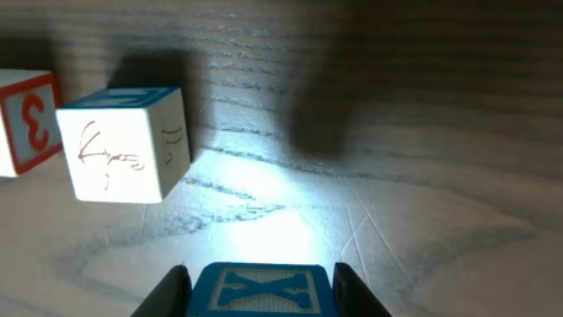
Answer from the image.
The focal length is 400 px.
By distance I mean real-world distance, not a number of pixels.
Operator: The spot at 407,216 is how far from the spot at 171,140? A rough figure will do.
Robot: Around 3 in, point to point.
Operator: Checking: how far is the spot at 171,140 from my camera right now? A rough figure will do.
Robot: Somewhere near 5 in.
Operator: How far away does the spot at 344,160 sit from the point where this was shot? A rough figure will do.
Robot: The spot at 344,160 sits about 5 in away.
Operator: What's the depth of the spot at 521,102 in this frame? A rough figure will do.
Robot: Approximately 5 in.
Operator: So how far is the spot at 521,102 from the spot at 230,100? A rough figure will do.
Robot: About 4 in apart.
Operator: Which is closer to where the photo was taken from, the spot at 407,216 or the spot at 295,20?
Robot: the spot at 295,20
Operator: Estimate the distance from the camera to the spot at 230,100. A rough figure will do.
Robot: The spot at 230,100 sits about 5 in away.
Operator: what's the real distance the spot at 295,20 to the spot at 344,160
A rough figure will do.
Robot: Somewhere around 2 in.
